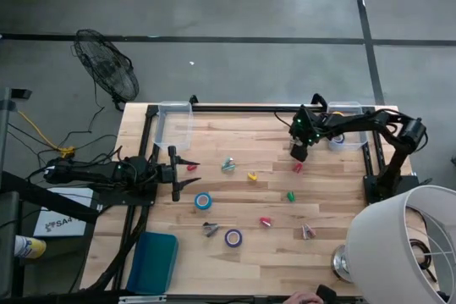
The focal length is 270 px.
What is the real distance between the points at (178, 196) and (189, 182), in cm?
5.8
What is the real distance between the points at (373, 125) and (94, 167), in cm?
85.3
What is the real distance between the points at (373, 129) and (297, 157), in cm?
33.4
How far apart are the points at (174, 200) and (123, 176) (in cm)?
17.2
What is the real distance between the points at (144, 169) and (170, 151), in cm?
10.9
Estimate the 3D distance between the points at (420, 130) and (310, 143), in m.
0.403
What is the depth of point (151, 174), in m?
0.856
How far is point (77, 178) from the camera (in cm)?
90.3
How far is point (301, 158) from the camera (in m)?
1.020
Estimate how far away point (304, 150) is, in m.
1.028
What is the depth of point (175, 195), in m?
0.867
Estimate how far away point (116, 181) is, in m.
0.835
